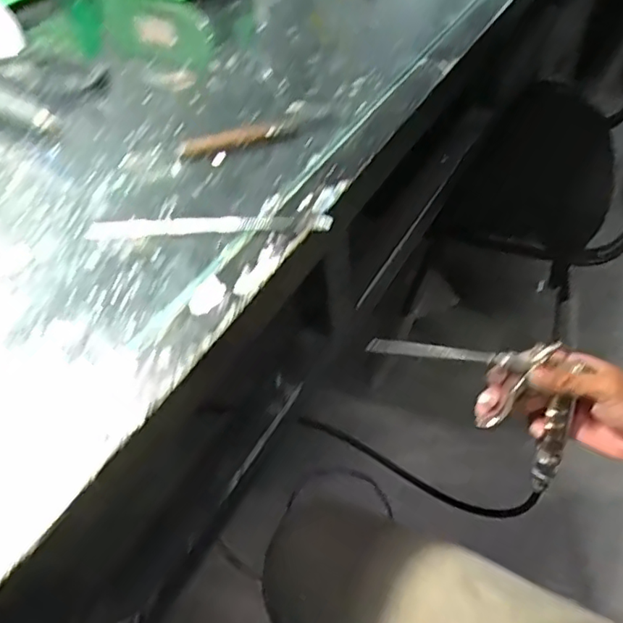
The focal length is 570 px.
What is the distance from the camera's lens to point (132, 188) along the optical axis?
421 mm

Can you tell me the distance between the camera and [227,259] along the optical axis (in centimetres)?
36.6

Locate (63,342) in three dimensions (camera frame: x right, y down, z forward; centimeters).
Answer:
(-13.8, 1.7, 33.3)

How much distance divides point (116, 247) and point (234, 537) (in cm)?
77.7

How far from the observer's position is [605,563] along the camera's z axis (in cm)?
95.6

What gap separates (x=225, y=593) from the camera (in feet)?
3.289

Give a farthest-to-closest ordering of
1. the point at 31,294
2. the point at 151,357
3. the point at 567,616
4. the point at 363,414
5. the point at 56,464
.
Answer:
the point at 363,414, the point at 567,616, the point at 31,294, the point at 151,357, the point at 56,464

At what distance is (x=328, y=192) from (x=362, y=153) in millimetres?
47

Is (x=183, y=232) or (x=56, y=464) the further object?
(x=183, y=232)

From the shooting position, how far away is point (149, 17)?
27.83 inches

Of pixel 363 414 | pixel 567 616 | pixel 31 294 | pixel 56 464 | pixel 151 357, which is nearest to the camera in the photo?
pixel 56 464

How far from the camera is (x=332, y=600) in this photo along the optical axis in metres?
0.467

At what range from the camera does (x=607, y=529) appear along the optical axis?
95.6 cm

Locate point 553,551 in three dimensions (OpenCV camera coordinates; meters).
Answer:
(0.427, 0.424, 0.992)

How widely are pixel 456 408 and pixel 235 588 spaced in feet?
1.640

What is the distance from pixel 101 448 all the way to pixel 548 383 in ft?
1.061

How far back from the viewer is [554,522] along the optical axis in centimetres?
99.6

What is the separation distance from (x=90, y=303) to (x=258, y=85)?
0.271 m

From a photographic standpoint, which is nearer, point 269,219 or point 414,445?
point 269,219

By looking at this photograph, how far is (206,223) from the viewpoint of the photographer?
0.380 metres

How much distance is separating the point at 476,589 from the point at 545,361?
184mm

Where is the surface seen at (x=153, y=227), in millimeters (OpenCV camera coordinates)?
(-101, -55, 380)

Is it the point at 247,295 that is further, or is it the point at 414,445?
the point at 414,445
